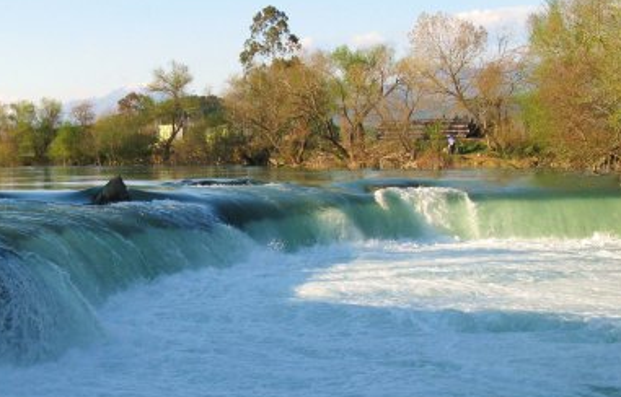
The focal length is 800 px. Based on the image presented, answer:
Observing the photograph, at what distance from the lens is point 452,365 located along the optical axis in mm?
7266

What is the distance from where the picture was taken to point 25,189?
65.2 ft

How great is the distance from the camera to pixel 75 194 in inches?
663

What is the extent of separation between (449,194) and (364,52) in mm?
24892

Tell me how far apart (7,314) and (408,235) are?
34.8 ft

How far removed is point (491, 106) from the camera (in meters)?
36.9

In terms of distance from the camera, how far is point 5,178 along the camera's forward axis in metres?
29.4

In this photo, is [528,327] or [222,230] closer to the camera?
[528,327]

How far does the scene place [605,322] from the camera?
8837 mm

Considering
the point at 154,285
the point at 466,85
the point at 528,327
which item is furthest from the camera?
the point at 466,85

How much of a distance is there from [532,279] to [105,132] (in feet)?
147

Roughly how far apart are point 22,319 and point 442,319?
4.47 metres

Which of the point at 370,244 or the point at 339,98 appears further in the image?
the point at 339,98

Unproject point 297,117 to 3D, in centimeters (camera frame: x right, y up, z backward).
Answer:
(-69, 422, -4157)

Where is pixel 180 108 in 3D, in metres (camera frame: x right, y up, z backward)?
(-8.77, 6.08, -53.01)

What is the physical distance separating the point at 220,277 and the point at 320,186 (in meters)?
9.90

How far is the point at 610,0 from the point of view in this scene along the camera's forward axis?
1166 inches

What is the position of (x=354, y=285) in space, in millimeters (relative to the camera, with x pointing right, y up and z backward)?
(602, -1201, -11074)

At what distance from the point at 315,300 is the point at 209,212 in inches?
181

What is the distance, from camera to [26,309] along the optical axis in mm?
7291

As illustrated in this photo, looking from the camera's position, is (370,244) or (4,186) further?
(4,186)

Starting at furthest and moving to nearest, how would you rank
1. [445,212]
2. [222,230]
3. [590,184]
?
[590,184] > [445,212] > [222,230]

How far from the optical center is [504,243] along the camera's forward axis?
15994mm
